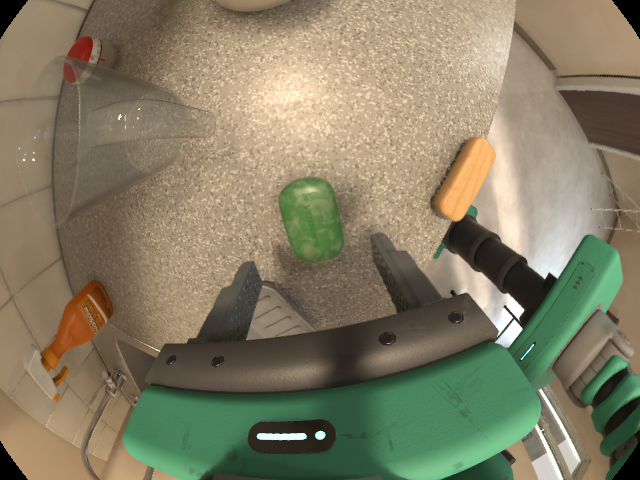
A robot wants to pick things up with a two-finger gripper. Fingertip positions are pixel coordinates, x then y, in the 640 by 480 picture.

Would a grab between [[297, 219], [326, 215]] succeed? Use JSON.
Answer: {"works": false, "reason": "too_narrow"}

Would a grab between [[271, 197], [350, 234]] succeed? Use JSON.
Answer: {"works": true}

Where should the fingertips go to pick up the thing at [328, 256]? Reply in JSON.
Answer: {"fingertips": [[275, 226], [348, 208]]}

